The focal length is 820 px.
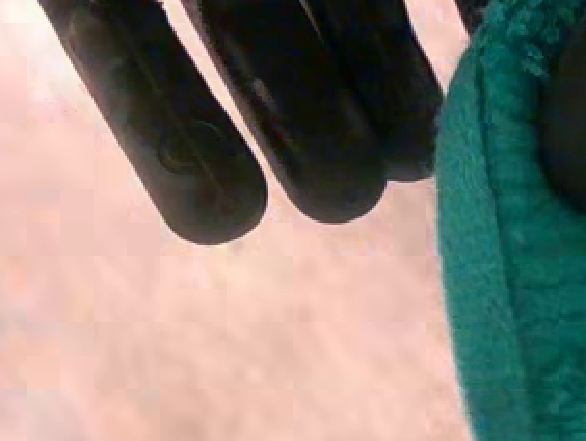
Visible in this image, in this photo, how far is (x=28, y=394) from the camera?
69.2cm

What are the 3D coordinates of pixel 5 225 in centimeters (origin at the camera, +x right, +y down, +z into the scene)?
(-23.2, 0.4, 71.3)

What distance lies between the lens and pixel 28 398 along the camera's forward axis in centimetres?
69.1

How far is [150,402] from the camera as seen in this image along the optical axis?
2.253 ft

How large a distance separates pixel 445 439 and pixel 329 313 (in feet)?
0.473

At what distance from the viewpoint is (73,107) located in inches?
28.63

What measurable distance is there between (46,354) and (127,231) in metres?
0.117

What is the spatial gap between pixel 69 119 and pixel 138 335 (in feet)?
0.629

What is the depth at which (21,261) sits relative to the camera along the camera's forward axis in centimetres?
70.9

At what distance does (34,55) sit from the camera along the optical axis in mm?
736

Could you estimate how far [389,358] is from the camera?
2.242ft

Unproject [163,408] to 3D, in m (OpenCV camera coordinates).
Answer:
(-0.103, 0.153, 0.686)

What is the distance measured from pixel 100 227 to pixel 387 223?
23.9 cm

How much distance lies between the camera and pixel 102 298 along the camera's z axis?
2.302 ft

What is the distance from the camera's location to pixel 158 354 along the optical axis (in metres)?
0.692

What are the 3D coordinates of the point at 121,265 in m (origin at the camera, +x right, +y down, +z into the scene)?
(-0.138, 0.037, 0.705)
